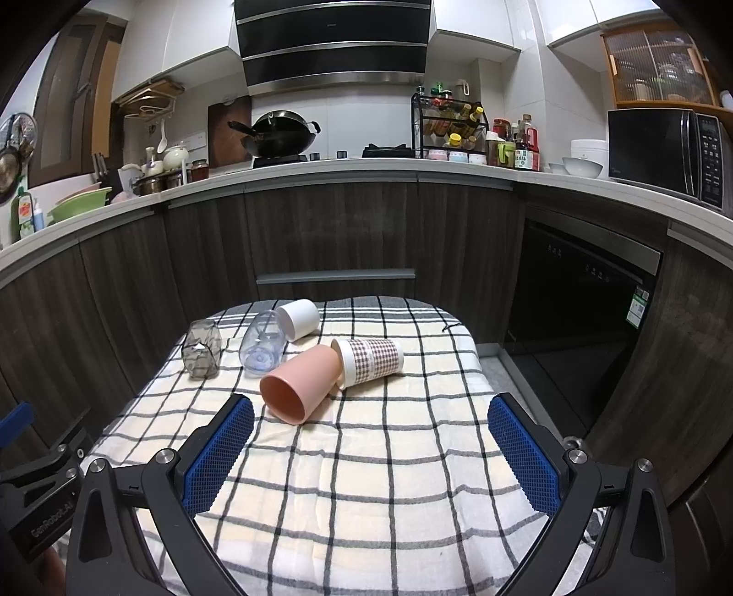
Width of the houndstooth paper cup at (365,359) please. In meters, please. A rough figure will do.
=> Roughly 0.06 meters.
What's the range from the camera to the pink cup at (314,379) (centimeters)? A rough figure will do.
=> Roughly 33 centimeters.
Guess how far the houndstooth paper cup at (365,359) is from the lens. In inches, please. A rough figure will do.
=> Roughly 15 inches.
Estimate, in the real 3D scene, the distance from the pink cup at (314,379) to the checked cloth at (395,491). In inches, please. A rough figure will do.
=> Roughly 6 inches.
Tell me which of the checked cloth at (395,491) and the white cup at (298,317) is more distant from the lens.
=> The white cup.
